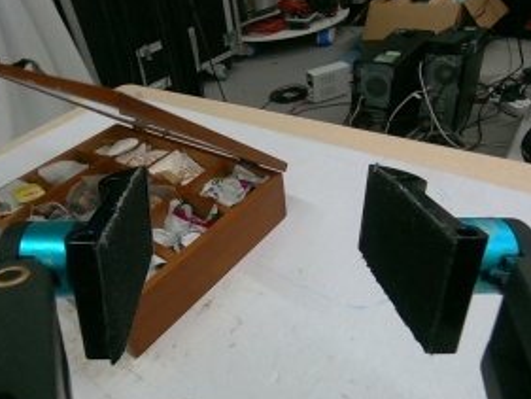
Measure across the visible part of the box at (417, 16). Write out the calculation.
True size: about 69.5 cm
Edges: (367, 16), (501, 16)
Size in the image = 501 - 367 = 134 px
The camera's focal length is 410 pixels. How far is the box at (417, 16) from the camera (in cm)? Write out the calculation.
Depth = focal length * true size / size in the image = 410 * 69.5 / 134 = 212.6 cm
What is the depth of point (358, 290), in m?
0.32
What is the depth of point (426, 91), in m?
1.54
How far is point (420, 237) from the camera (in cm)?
8.2
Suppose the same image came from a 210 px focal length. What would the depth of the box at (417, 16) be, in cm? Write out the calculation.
Depth = focal length * true size / size in the image = 210 * 69.5 / 134 = 108.9 cm
